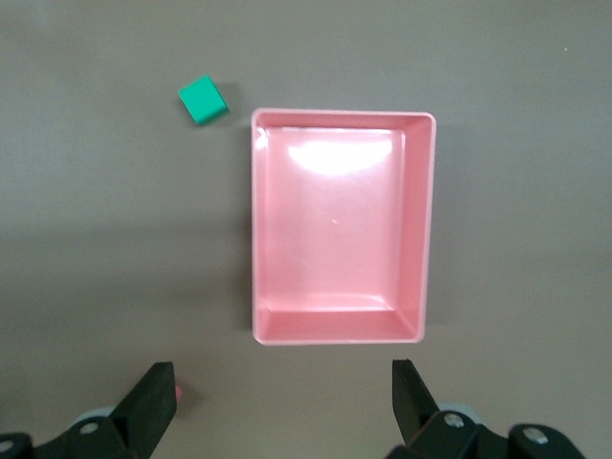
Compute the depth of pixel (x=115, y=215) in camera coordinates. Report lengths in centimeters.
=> 58.0 cm.
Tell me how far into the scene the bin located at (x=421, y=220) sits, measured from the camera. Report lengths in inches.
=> 21.0 in.
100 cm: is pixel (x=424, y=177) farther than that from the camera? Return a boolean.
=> False
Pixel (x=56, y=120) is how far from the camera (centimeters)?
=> 55.3 cm.
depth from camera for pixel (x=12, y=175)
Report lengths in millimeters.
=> 562 mm.
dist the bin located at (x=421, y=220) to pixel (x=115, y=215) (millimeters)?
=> 470 mm.
